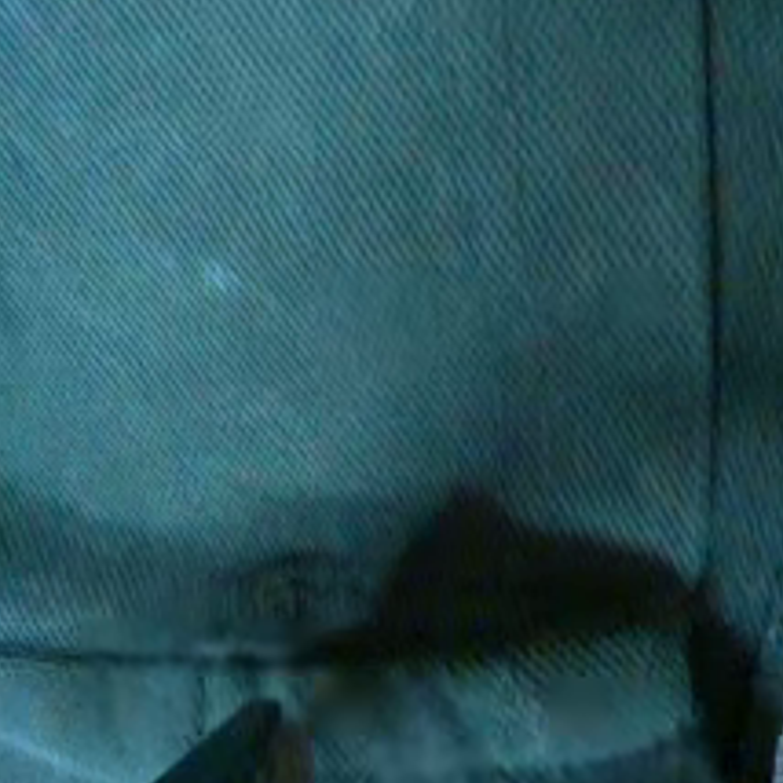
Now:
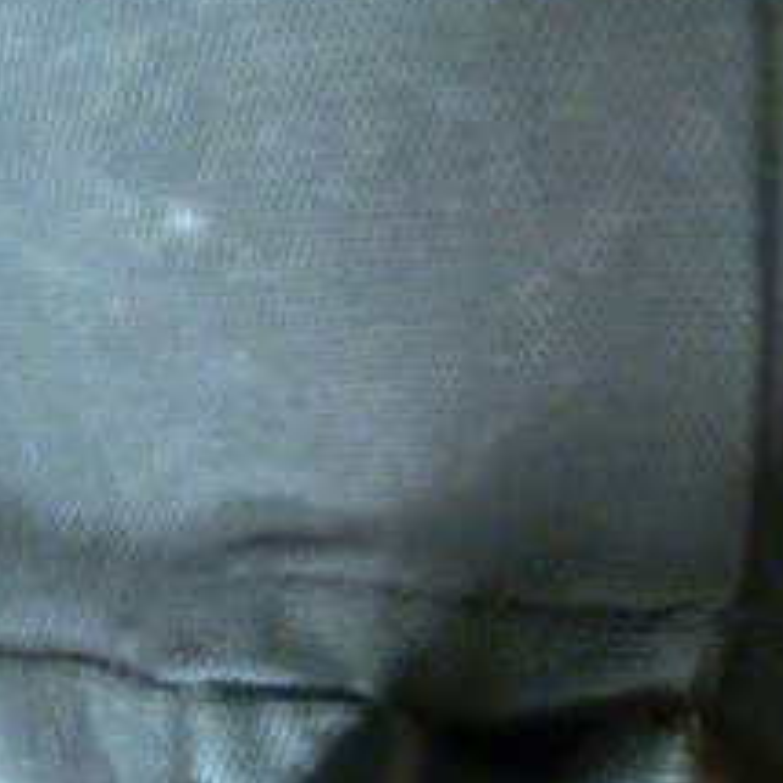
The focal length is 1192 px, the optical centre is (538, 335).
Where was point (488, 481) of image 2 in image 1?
[478, 497]
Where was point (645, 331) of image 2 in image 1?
[611, 370]
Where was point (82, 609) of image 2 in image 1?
[115, 610]
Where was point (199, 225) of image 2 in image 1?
[228, 281]
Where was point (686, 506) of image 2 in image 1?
[646, 516]
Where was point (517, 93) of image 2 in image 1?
[503, 175]
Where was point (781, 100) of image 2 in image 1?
[720, 183]
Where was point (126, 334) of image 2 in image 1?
[159, 374]
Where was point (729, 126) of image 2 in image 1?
[679, 204]
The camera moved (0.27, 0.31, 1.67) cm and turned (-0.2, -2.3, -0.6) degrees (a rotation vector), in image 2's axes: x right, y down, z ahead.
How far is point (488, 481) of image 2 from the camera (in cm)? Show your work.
Same point in image 1: (478, 497)
Lens distortion: small
Without the rotation = (478, 497) rotated by (0.2, 2.3, 0.6) degrees = (524, 492)
Parallax in x = 524 - 488 = 36 px
Pixels from centre = 524 - 538 = -14 px
Depth = (focal length × move right - pixels from centre × move ahead) / parallax = (1192 × 0.27 - (-14) × 1.67) / 36 = (321.84 - (-23.38)) / 36 = 345.22 / 36 = 9.6 cm
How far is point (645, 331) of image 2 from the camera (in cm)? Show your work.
Same point in image 1: (611, 370)
Lens distortion: small
Without the rotation = (611, 370) rotated by (0.2, 2.3, 0.6) degrees = (659, 367)
Parallax in y = 367 - 331 = 36 px
Pixels from centre = 367 - 335 = 32 px
Depth = (focal length × move down - pixels from centre × move ahead) / parallax = (1192 × 0.31 - 32 × 1.67) / 36 = (369.52 - 53.44) / 36 = 316.08 / 36 = 8.8 cm
